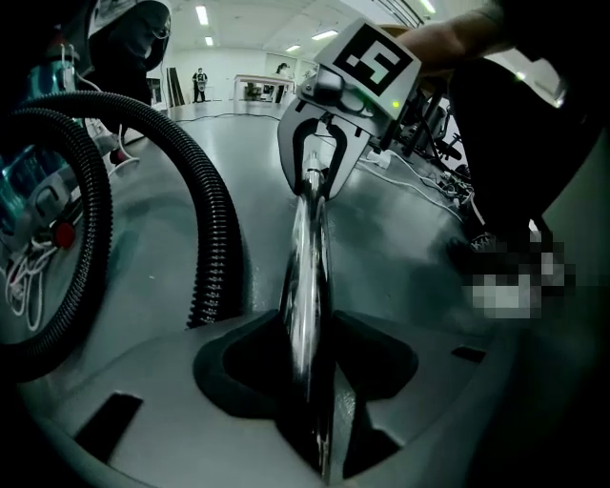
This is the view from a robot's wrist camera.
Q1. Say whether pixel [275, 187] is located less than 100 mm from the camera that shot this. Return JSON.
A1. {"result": false}

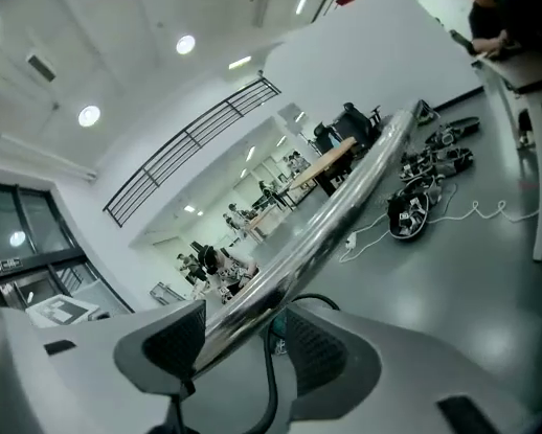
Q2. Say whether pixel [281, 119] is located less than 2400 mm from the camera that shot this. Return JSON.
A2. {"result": false}

